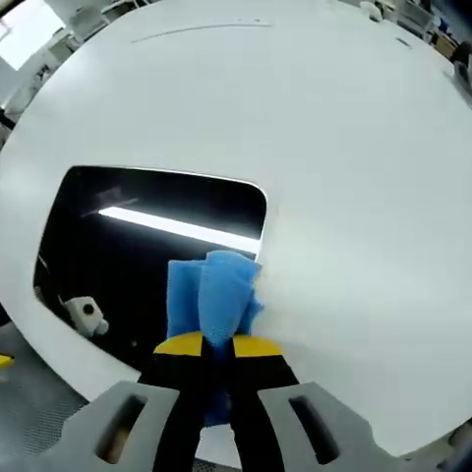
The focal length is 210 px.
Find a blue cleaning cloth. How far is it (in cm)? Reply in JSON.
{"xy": [211, 300], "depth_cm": 10.2}
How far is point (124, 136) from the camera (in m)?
0.191
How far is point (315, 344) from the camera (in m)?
0.116
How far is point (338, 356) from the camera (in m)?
0.110
